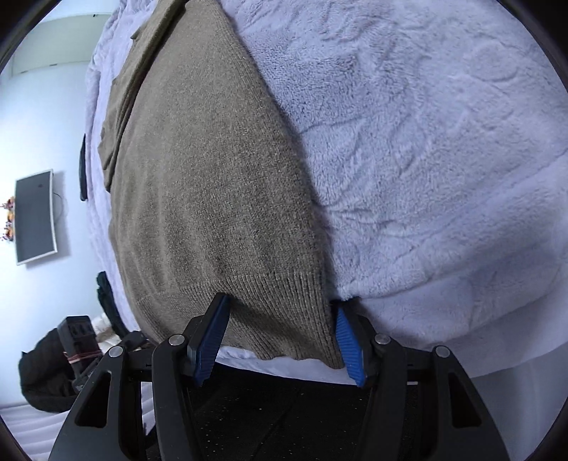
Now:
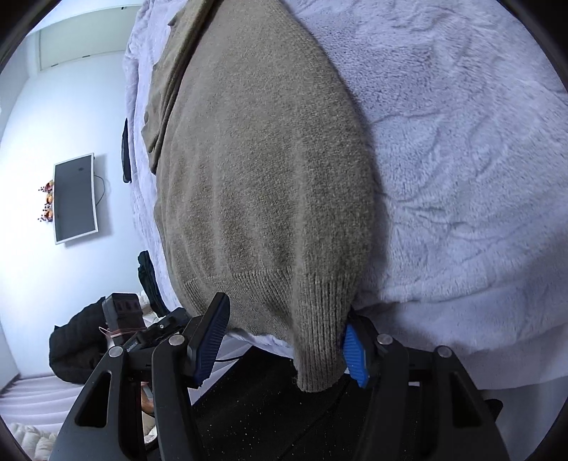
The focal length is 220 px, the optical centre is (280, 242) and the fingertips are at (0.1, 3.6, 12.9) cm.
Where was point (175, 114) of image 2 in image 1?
[128, 131]
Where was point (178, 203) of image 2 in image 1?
[128, 220]
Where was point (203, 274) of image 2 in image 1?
[154, 290]
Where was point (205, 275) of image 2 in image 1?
[155, 291]
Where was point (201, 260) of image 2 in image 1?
[151, 276]
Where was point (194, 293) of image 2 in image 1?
[148, 310]
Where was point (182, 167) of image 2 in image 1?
[132, 185]
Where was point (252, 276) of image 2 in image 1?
[198, 288]
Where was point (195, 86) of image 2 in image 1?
[146, 104]
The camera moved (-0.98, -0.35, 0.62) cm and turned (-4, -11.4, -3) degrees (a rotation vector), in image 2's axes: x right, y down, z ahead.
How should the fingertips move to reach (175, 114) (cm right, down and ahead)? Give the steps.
Same point in image 1: (128, 131)
Lens distortion: too large to triangulate
Depth ≈ 22.7 cm
Right of the camera ≈ -13.7 cm
Down from the camera ≈ -16.8 cm
From the fingertips = (right, down, depth) − fingertips = (-13.7, -16.8, 22.7) − (0.1, 3.6, 12.9) = (-13.8, -20.4, 9.8) cm
Is that point where the fingertips would close? no
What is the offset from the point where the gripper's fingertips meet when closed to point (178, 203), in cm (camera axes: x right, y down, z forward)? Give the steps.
Same point in image 1: (128, 220)
Lens distortion: too large to triangulate
Depth ≈ 20.3 cm
Right of the camera ≈ -10.3 cm
Down from the camera ≈ -4.0 cm
From the fingertips = (right, down, depth) − fingertips = (-10.3, -4.0, 20.3) − (0.1, 3.6, 12.9) = (-10.4, -7.6, 7.4) cm
Is that point where the fingertips would close? no
